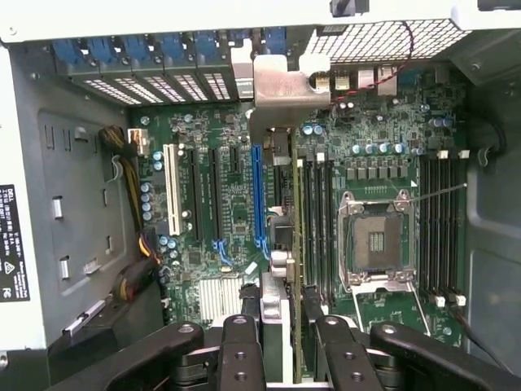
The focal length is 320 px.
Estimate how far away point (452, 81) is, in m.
0.303
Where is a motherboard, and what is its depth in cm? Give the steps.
Location: (377, 182)
Edges: (140, 199), (464, 208)
Apparent size = √((464 − 140)² + (208 − 199)²) = 324 px
True size ≈ 31.8 cm
Distance from the camera = focal length × true size ÷ apparent size = 320 × 31.8 ÷ 324 = 31.4 cm
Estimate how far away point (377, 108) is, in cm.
30.7
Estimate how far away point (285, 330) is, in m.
0.118
